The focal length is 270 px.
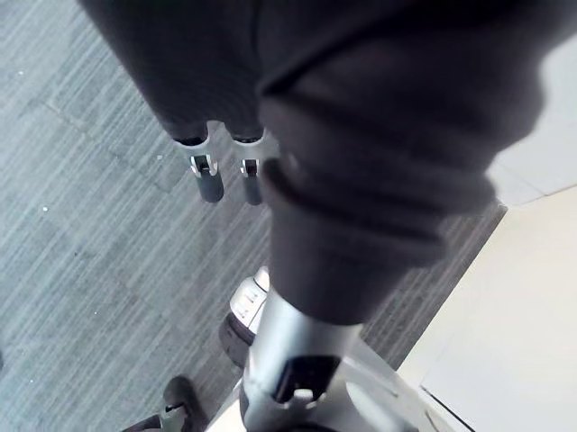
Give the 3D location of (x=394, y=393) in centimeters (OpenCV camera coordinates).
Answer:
(4.3, 7.5, 12.1)

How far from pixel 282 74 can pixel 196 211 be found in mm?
569

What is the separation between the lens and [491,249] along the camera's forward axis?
0.523 m

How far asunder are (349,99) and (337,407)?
9.6 centimetres

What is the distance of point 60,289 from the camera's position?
56.5 centimetres

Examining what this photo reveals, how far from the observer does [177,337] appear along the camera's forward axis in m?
0.556

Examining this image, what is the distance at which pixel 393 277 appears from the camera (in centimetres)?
7.0

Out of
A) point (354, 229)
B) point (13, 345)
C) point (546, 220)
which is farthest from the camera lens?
point (13, 345)

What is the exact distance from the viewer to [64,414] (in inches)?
21.17

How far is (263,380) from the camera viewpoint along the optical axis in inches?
3.03

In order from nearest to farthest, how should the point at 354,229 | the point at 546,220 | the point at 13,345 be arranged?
the point at 354,229 < the point at 546,220 < the point at 13,345

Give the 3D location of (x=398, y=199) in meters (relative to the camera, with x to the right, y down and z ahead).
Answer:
(0.023, -0.006, 0.063)

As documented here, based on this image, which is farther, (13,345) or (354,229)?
(13,345)

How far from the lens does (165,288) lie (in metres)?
0.568

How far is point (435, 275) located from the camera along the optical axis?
558 mm

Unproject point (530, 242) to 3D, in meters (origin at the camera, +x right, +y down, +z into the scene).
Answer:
(0.371, 0.030, 0.438)

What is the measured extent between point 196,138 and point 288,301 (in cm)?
9.2

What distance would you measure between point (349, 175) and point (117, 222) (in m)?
0.658

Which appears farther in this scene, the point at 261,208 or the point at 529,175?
the point at 261,208

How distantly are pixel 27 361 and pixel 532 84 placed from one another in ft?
2.749

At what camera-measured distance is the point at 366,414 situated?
0.101 metres

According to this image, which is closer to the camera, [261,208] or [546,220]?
[546,220]

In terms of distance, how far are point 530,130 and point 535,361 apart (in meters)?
0.345
